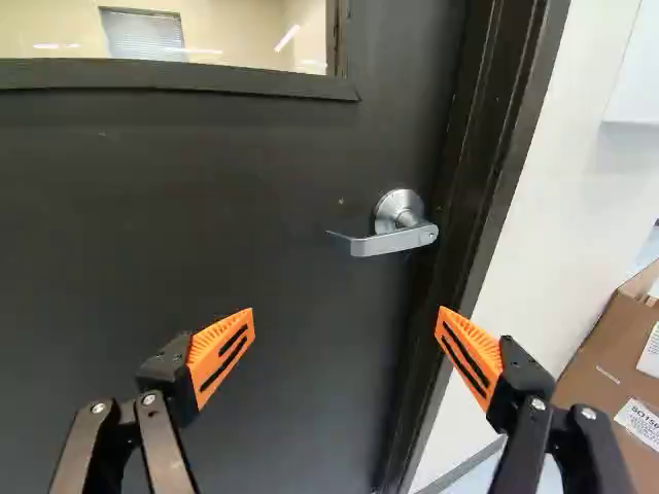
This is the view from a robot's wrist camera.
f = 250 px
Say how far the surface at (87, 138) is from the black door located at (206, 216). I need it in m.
Around 0.111 m.
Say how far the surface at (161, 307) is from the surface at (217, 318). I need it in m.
Around 0.064 m.
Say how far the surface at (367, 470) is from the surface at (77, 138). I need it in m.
Around 0.905 m.
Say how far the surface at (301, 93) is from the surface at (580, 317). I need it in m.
Around 0.869 m.
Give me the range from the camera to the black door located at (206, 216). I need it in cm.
I'd say 26.5 cm.
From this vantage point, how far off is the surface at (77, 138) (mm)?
I'd say 202 mm.
